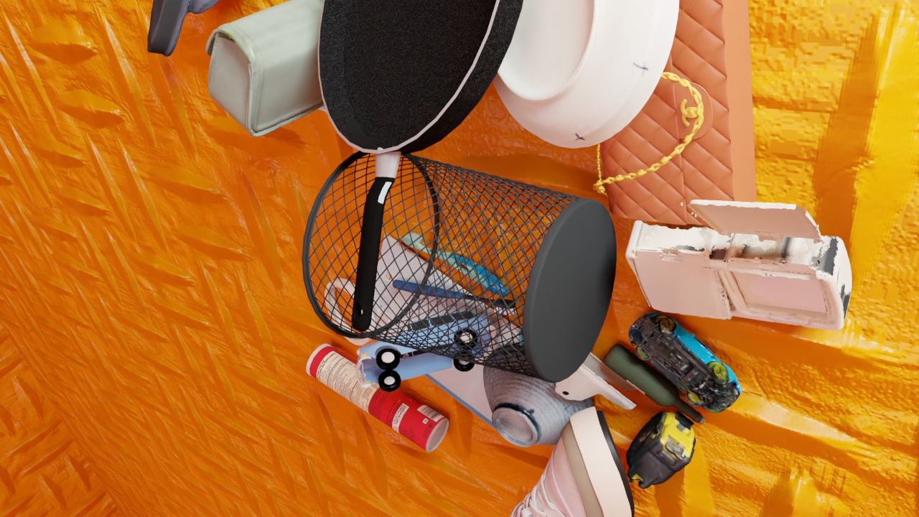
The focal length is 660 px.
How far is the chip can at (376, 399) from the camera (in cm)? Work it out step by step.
Opposite edges: (312, 353), (443, 438)
Actual span across the view ≈ 21.8 cm
Apparent span = √((443 − 312)² + (438 − 353)²) = 156 px
Depth = focal length × actual span / apparent span = 660 × 21.8 / 156 = 92.2 cm
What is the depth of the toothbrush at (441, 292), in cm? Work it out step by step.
Opposite edges: (392, 282), (516, 309)
Actual span across the view ≈ 13.8 cm
Apparent span = √((516 − 392)² + (309 − 282)²) = 127 px
Depth = focal length × actual span / apparent span = 660 × 13.8 / 127 = 71.7 cm
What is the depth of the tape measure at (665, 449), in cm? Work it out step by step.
Opposite edges: (660, 411), (660, 483)
Actual span across the view ≈ 6.8 cm
Apparent span = 483 − 411 = 72 px
Depth = focal length × actual span / apparent span = 660 × 6.8 / 72 = 62.3 cm
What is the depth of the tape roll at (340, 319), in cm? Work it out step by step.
Opposite edges: (337, 278), (359, 346)
Actual span across the view ≈ 9.4 cm
Apparent span = √((359 − 337)² + (346 − 278)²) = 71 px
Depth = focal length × actual span / apparent span = 660 × 9.4 / 71 = 87.4 cm
